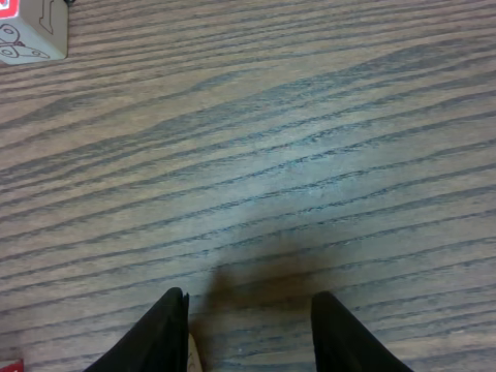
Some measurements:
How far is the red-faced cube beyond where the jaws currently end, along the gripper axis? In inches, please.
2.9 inches
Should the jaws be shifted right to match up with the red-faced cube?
No
